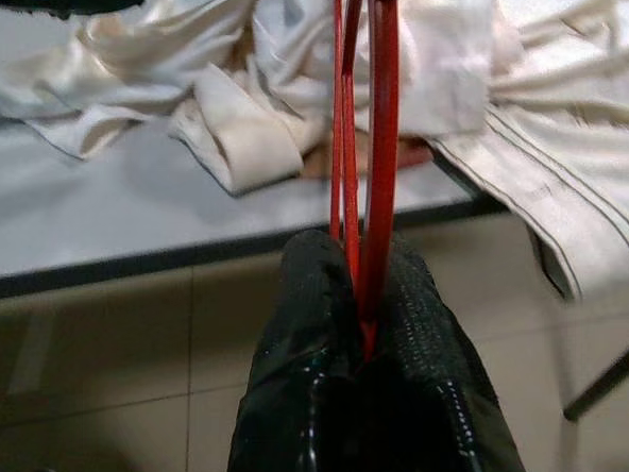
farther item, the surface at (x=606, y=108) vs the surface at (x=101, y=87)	The surface at (x=101, y=87)
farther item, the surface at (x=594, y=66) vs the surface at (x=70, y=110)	The surface at (x=70, y=110)
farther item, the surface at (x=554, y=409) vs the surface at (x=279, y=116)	The surface at (x=554, y=409)
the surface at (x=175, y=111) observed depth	8.9 inches
